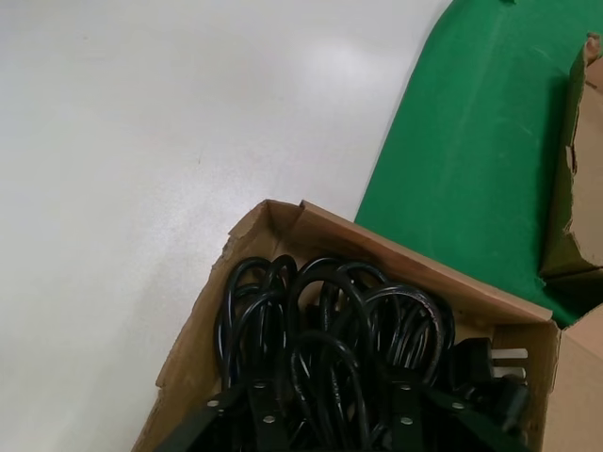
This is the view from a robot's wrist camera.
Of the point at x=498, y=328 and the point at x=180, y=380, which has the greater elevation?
the point at x=180, y=380
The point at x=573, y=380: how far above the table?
about 0.053 m
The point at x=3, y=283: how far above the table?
about 0.000 m
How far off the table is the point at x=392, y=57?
about 0.000 m
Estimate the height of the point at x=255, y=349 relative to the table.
about 0.038 m
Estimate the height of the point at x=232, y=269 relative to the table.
about 0.034 m
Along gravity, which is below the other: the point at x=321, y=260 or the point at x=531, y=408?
the point at x=321, y=260
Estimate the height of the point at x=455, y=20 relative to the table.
about 0.016 m
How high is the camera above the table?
about 0.257 m
